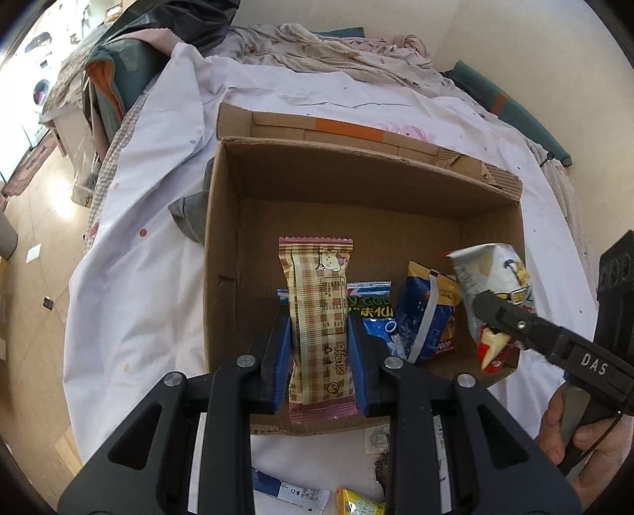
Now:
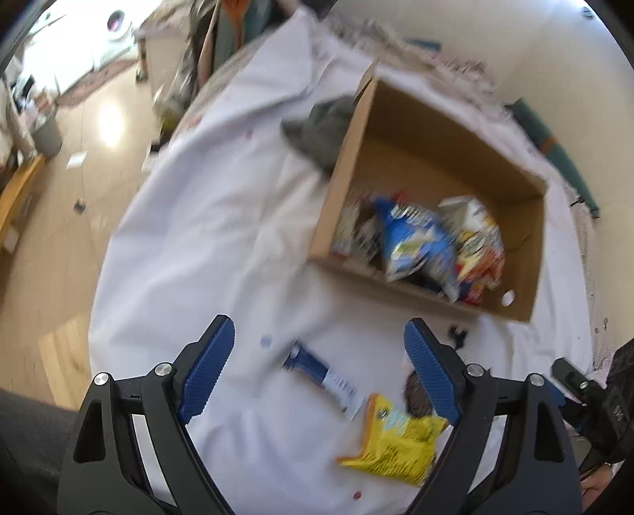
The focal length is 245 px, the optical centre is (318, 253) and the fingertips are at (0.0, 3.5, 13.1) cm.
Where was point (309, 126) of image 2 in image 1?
[193, 205]
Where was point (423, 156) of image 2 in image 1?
[339, 201]
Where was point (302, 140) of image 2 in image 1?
[189, 227]
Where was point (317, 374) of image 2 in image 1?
[271, 488]
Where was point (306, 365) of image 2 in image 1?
[258, 482]
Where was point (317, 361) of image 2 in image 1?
[269, 475]
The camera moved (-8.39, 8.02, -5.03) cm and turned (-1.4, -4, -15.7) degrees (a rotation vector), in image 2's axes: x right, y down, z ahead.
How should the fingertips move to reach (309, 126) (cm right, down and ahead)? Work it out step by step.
In image 1: (193, 205)
Lens distortion: too large to triangulate
Depth ≈ 29.3 cm
Right of the camera ≈ -1.2 cm
Down from the camera ≈ -16.8 cm
From the fingertips = (right, down, depth) - fingertips = (-1.2, -16.8, 29.3) - (0.0, 3.5, 13.1) = (-1.2, -20.3, 16.2) cm
Would closing now pinch that exact spot? no
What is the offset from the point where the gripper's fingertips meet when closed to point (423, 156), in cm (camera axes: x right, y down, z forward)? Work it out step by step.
In image 1: (339, 201)
Lens distortion: too large to triangulate
Depth ≈ 28.5 cm
Right of the camera ≈ 13.9 cm
Down from the camera ≈ -12.9 cm
From the fingertips = (right, down, depth) - fingertips = (13.9, -12.9, 28.5) - (0.0, 3.5, 13.1) = (13.9, -16.4, 15.4) cm
Would closing now pinch that exact spot? no
